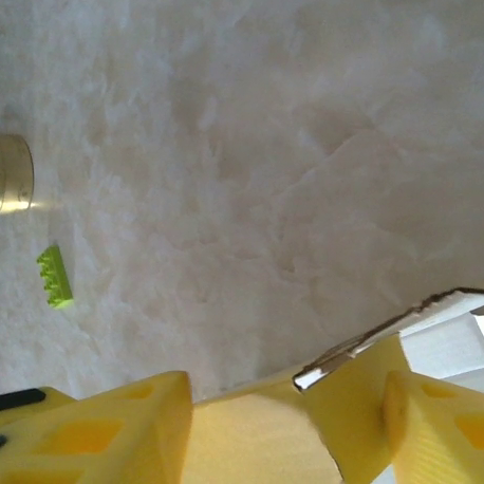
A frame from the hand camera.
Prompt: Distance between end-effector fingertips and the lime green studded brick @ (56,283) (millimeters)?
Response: About 430 millimeters straight-line.

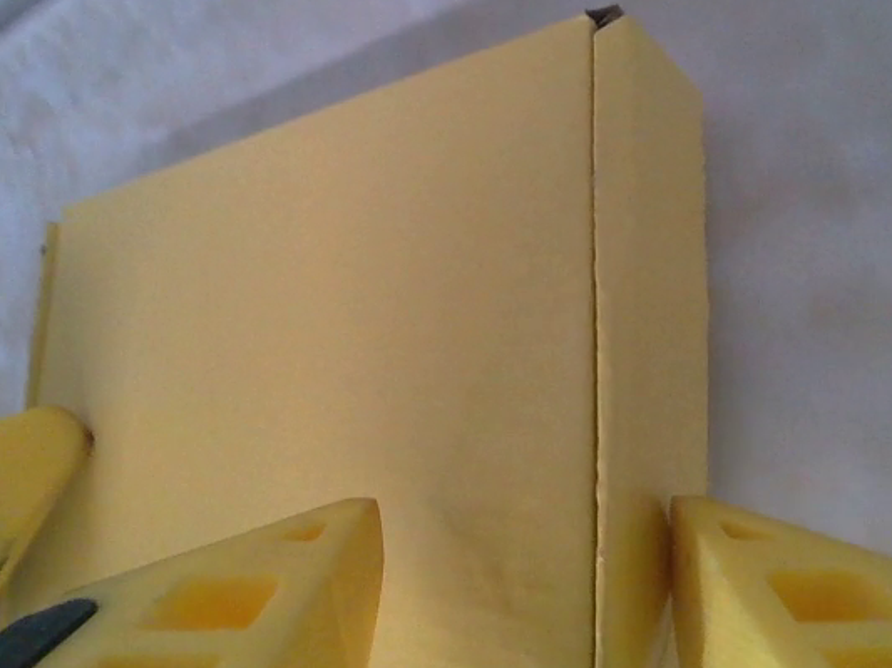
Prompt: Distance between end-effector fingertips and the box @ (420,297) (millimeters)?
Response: About 39 millimeters straight-line.

